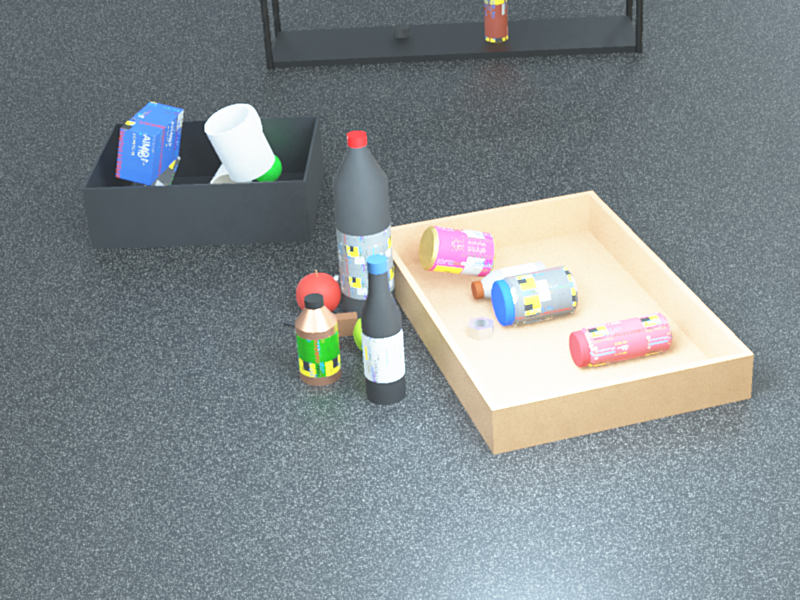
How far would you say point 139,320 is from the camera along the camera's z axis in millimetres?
2613

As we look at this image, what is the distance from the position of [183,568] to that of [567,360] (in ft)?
2.331

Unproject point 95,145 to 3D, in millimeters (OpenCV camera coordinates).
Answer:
(-634, -322, 3274)

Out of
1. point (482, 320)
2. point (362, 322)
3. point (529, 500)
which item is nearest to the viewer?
point (529, 500)

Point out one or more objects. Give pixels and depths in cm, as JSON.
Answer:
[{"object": "block", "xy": [346, 323], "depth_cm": 251.8}, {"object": "box", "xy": [149, 143], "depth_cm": 282.1}]

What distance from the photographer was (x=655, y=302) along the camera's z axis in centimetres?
256.3

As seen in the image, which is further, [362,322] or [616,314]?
[616,314]

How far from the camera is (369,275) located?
2.262 meters

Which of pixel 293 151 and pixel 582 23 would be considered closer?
pixel 293 151

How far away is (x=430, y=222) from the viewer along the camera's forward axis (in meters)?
2.703

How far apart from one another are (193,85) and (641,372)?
155.0 cm

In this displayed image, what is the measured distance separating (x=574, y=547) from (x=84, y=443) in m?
0.747

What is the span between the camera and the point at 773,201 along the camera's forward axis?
112.95 inches

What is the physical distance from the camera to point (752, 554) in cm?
199.4

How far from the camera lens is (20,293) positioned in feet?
8.922

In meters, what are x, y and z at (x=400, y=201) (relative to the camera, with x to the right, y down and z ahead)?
(0.001, -0.185, 2.957)

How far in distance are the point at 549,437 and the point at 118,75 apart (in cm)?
178.9

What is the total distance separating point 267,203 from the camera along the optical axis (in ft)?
9.174
